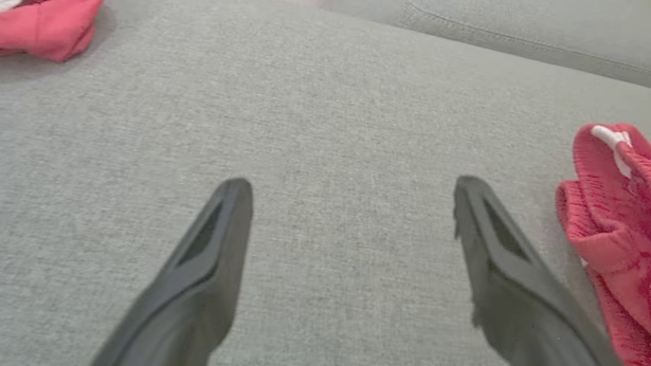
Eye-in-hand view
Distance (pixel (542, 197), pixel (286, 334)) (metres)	0.164
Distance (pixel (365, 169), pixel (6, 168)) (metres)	0.161
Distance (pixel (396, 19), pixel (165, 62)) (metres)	0.386
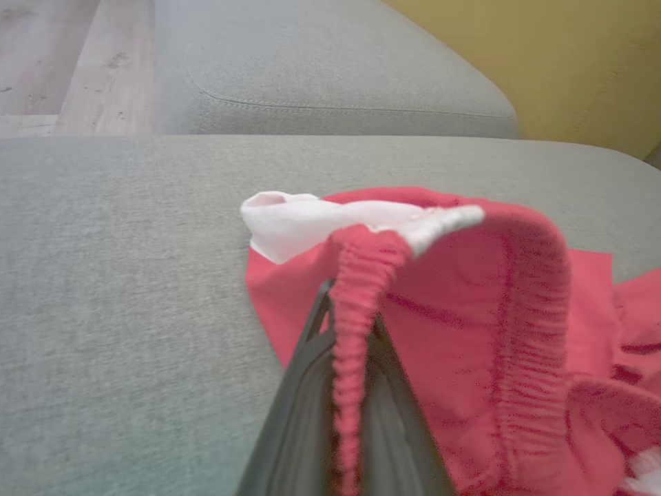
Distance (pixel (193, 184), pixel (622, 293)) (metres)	0.268
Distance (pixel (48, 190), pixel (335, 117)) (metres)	0.327
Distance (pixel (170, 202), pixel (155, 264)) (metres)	0.048
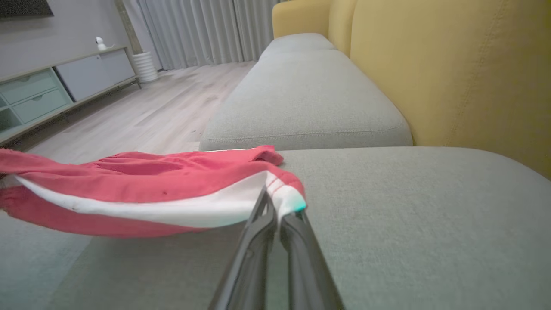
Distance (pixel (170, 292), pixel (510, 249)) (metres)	0.320
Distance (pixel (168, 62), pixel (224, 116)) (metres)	3.763
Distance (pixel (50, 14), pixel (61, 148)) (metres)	1.491
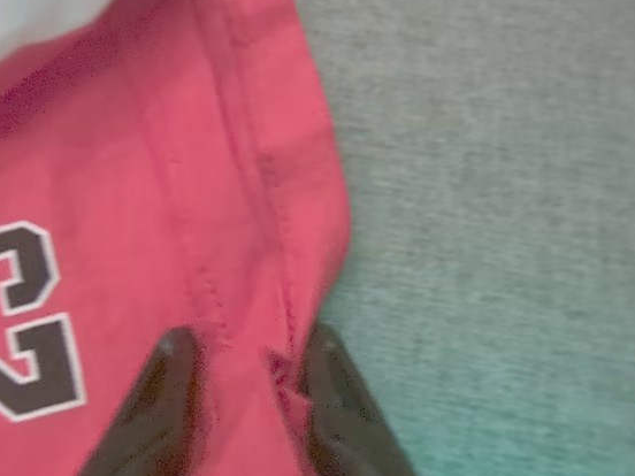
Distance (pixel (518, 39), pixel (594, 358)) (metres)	0.064
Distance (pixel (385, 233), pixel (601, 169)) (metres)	0.040
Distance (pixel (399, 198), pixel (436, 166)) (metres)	0.009
